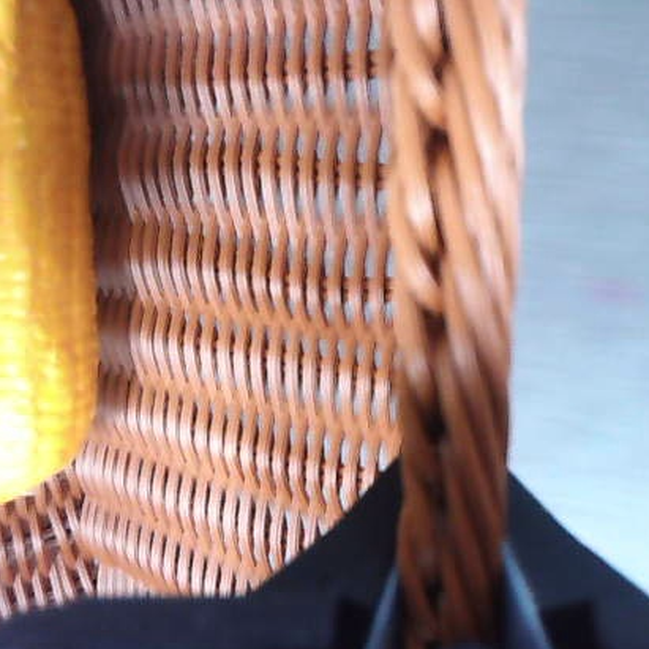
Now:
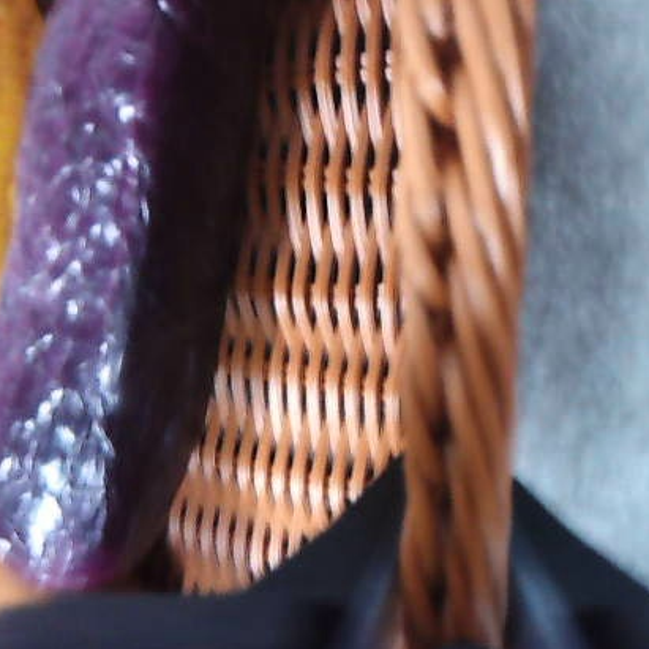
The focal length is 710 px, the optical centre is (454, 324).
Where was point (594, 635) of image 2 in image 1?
on the gripper
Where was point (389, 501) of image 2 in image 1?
on the gripper
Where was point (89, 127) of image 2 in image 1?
out of view
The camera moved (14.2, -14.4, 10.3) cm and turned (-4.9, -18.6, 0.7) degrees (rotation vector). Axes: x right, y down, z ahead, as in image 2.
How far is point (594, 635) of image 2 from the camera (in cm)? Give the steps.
Match in image 1: it moves with the camera, so can't triangulate
Estimated depth: about 6.5 cm
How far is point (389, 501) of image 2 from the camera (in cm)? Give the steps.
Match in image 1: it moves with the camera, so can't triangulate
Estimated depth: about 10.4 cm
